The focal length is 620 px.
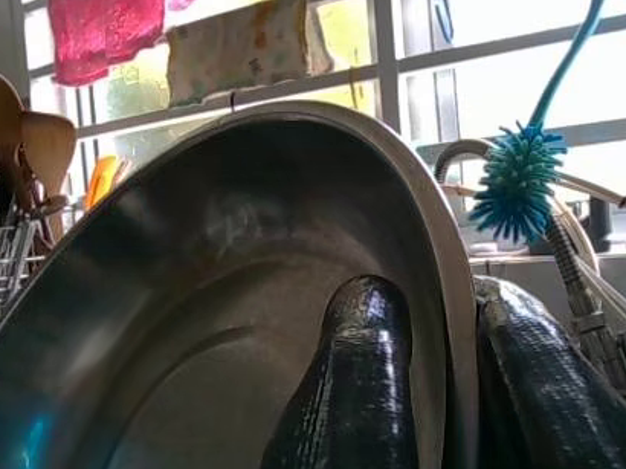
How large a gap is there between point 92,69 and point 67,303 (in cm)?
81.2

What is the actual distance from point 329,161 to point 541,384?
94mm

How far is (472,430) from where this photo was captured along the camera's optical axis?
2.87 inches

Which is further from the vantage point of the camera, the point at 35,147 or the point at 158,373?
the point at 35,147

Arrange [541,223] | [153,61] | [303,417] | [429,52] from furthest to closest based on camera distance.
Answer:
[153,61], [429,52], [541,223], [303,417]

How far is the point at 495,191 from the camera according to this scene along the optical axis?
17.84 inches

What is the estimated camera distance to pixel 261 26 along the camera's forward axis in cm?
79.8

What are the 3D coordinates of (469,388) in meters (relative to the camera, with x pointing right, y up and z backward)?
(0.020, -0.020, -0.077)

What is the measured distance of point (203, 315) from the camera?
0.20 metres

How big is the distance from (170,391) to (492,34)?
599 millimetres

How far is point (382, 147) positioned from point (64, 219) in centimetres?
82.2

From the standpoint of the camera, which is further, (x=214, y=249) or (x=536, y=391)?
(x=214, y=249)

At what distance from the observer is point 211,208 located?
0.650ft

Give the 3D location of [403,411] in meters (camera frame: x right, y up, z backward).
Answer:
(0.010, -0.019, -0.066)

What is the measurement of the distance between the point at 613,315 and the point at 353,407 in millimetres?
502

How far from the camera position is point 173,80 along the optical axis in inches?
34.33

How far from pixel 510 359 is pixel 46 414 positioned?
0.19m

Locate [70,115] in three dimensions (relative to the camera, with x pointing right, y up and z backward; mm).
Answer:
(-379, 187, -998)

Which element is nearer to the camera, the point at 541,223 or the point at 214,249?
the point at 214,249

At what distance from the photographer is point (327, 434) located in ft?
0.20

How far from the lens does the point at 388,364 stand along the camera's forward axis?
0.231 feet

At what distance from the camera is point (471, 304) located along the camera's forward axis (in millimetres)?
86

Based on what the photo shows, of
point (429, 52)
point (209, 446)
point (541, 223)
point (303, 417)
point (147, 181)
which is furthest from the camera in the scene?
point (429, 52)
